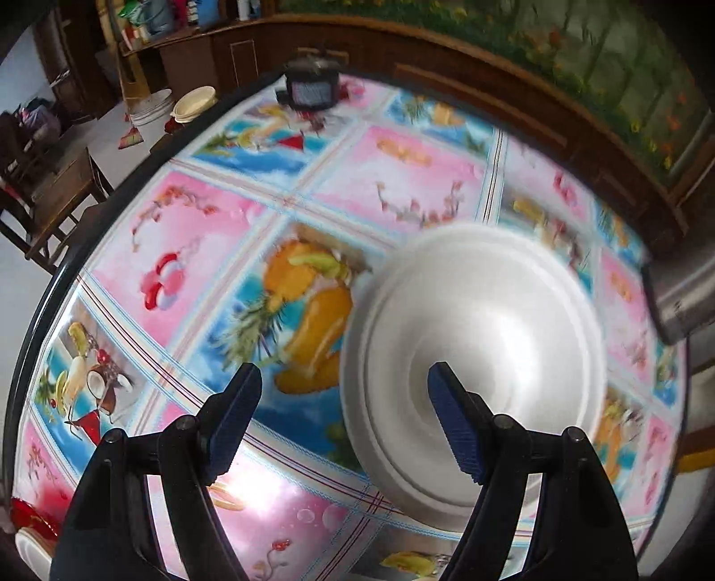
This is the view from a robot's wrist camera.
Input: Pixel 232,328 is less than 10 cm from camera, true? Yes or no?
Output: No
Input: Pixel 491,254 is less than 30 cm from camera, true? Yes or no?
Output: Yes
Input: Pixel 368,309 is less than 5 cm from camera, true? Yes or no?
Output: No
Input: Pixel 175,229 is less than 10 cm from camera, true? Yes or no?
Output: No
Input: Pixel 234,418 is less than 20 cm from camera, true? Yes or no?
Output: Yes
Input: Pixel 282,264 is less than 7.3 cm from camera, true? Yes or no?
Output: No
